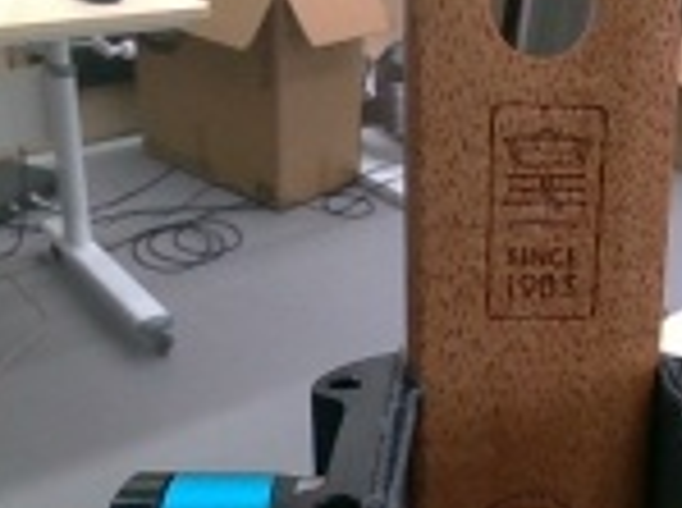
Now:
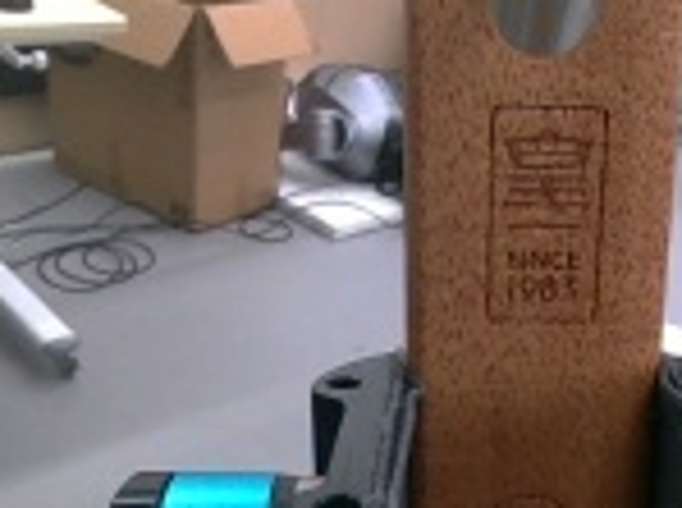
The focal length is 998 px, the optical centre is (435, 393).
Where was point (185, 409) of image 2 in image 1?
[275, 382]
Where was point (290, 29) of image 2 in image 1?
[367, 6]
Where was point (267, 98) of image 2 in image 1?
[346, 76]
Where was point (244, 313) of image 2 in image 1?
[330, 288]
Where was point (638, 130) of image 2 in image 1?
moved
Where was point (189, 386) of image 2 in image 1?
[279, 360]
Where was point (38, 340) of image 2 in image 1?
[134, 319]
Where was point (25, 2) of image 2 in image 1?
out of view
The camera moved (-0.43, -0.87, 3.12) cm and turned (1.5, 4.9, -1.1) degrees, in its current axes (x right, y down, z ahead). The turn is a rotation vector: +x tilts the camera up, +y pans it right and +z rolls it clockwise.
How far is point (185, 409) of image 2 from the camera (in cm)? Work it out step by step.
In image 1: (275, 382)
Lens distortion: small
Corrected for the turn = (275, 382) rotated by (-1.5, -4.9, 1.1) degrees = (186, 404)
Shift in y = 404 − 409 = -5 px, too small to triangulate
Depth by eye ≈ 177.8 cm
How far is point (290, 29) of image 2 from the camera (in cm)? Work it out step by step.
In image 1: (367, 6)
Lens distortion: small
Corrected for the turn = (367, 6) rotated by (-1.5, -4.9, 1.1) degrees = (289, 30)
Shift in x = 289 − 290 = -1 px, too small to triangulate
Depth by eye ≈ 229.0 cm
